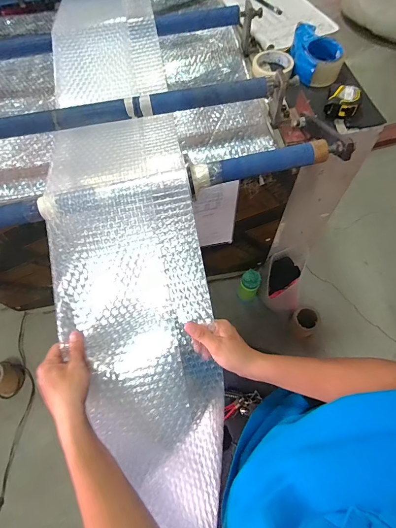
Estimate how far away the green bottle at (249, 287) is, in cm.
117.7
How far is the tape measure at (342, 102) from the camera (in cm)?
64.3
